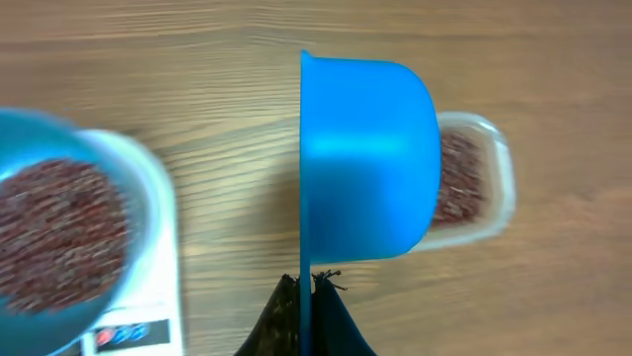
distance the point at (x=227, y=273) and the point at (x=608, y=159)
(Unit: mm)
467 mm.
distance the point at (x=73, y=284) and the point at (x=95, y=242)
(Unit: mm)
34 mm.
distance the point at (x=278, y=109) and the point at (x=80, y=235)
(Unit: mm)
208 mm.
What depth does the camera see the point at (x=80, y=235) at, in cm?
25.5 cm.
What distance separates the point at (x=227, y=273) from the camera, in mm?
316 mm.
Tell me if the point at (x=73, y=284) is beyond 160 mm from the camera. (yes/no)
Yes.
